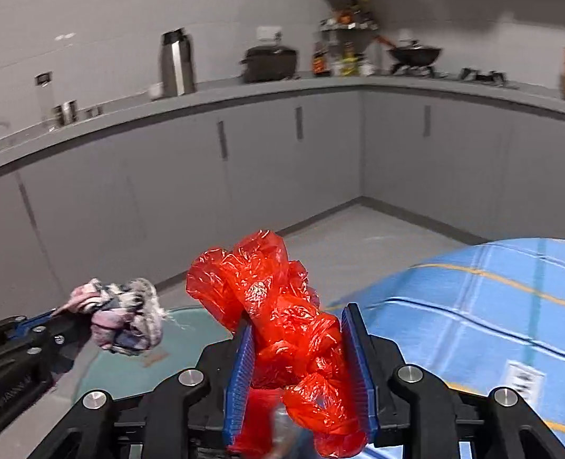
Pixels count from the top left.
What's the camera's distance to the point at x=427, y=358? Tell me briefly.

The depth is 0.23 meters.

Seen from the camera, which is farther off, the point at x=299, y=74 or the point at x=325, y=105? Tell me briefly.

Probably the point at x=299, y=74.

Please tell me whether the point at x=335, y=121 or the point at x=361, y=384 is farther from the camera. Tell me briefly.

It's the point at x=335, y=121.

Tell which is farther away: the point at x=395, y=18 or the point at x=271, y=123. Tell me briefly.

The point at x=395, y=18 is deeper.

